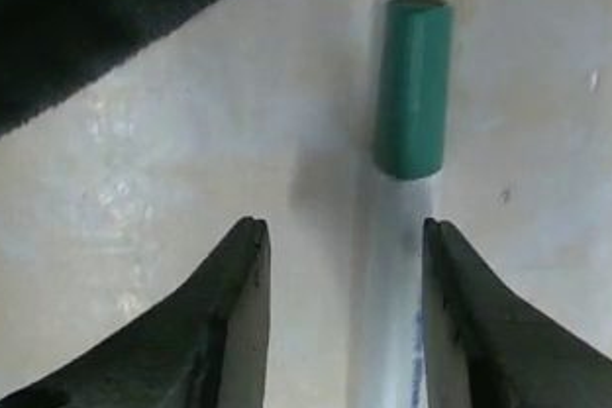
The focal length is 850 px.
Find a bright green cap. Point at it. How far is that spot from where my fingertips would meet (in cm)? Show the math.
Where the fingertips would meet: pixel (347, 242), depth: about 14.9 cm
Bright green cap: pixel (410, 112), depth: about 15.1 cm
Forward = object depth - fingertip depth = 15.1 - 14.9 = 0.2 cm
Right of the fingertips: about 1.1 cm
Down from the fingertips: about -2.3 cm
Total distance = sqrt(forward^2 + right^2 + down^2) = sqrt(0.2^2 + 1.1^2 + (-2.3)^2) = 2.6 cm
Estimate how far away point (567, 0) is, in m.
0.149
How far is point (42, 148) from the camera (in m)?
0.167
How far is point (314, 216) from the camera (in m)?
0.165
